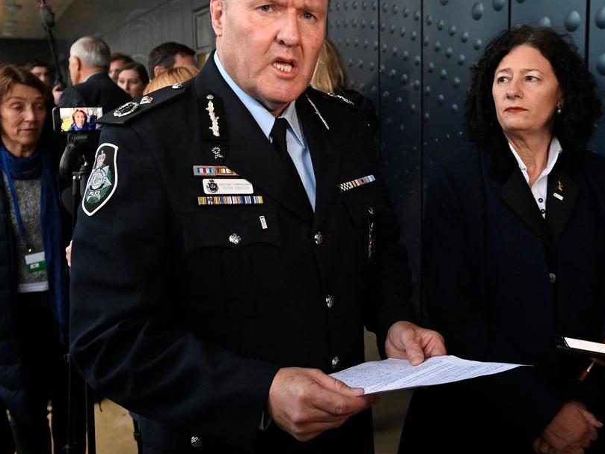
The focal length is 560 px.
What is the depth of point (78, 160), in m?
1.958
